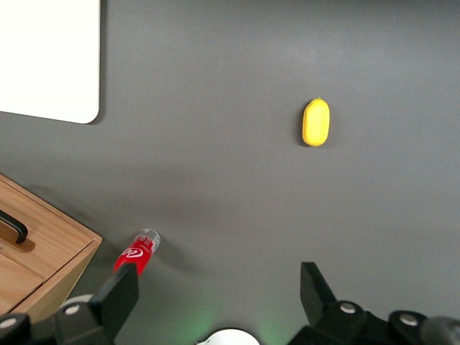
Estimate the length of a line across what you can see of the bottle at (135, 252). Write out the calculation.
Actual size ≈ 4.8 cm
Endpoints: (127, 247), (148, 260)
Size in the image = √((148 − 127)² + (260 − 247)²) = 25 px
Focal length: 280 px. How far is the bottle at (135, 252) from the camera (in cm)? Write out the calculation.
Distance from the camera = focal length × actual size ÷ size in the image = 280 × 4.8 ÷ 25 = 53.8 cm
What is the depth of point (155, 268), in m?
0.642
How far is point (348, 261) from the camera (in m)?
0.613
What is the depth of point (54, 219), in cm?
58.1
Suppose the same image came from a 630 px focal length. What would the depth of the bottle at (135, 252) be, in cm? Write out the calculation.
Distance from the camera = focal length × actual size ÷ size in the image = 630 × 4.8 ÷ 25 = 121.0 cm
